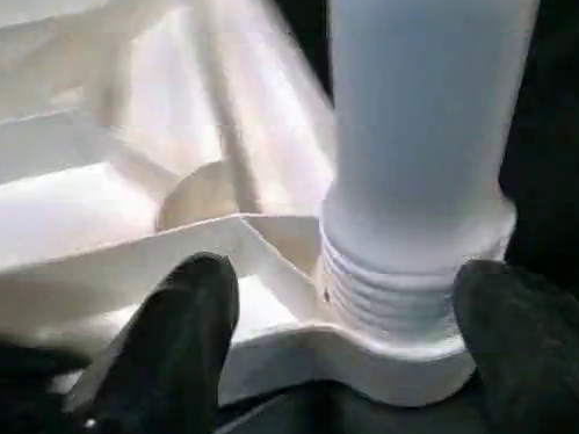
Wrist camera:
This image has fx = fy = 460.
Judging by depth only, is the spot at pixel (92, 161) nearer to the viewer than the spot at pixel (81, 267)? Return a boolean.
false
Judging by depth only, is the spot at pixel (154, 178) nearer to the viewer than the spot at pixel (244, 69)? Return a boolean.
true
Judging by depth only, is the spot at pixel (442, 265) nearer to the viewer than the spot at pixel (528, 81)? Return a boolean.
true
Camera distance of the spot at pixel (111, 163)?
24 centimeters
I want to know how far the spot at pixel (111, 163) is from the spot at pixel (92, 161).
1 centimeter
